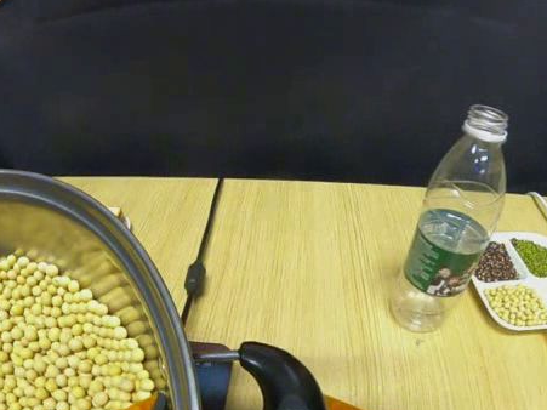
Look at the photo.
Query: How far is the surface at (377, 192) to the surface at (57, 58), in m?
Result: 0.541
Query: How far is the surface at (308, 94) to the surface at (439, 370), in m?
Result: 0.454
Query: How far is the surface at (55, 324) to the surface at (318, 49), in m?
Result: 0.510
